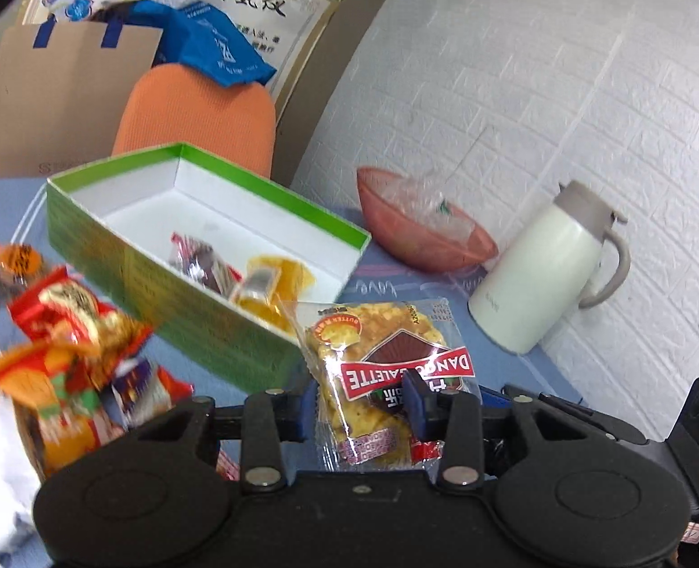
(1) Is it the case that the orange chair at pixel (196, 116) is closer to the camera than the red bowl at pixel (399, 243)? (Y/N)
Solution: N
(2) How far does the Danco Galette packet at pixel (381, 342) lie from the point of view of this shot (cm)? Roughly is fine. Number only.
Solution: 15
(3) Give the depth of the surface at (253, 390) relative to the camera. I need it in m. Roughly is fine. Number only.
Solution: 0.21
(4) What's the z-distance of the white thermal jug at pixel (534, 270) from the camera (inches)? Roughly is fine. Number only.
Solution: 15
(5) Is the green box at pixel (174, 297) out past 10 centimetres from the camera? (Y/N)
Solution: Y
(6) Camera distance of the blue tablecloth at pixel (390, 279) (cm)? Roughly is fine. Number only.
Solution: 44
